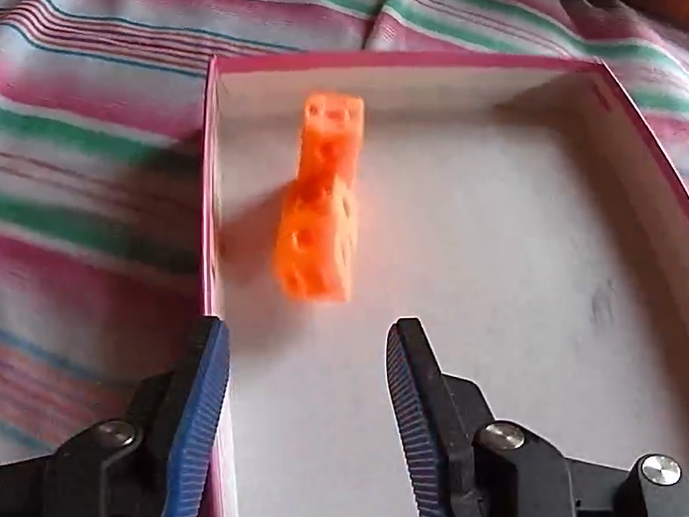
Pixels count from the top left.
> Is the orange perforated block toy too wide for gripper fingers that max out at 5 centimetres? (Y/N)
N
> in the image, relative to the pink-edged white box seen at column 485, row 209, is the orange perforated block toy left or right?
Left
